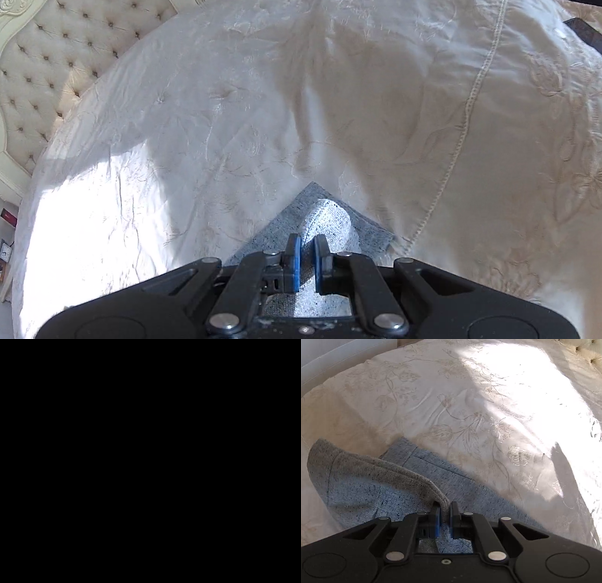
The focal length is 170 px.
Input: When you look at this photo, can you tell me which of the two, pixel (531, 361) or the cream embroidered bedspread seen at (468, 406), is positioned farther away from the camera that took it?
Output: pixel (531, 361)
Input: What distance separates the cream embroidered bedspread seen at (468, 406) from pixel (554, 390)?
Output: approximately 45.2 cm
Input: I want to know how far pixel (569, 379) is from the camera.
Output: approximately 71.1 cm
Input: Depth estimate for pixel (554, 390), please.
Output: approximately 57.3 cm
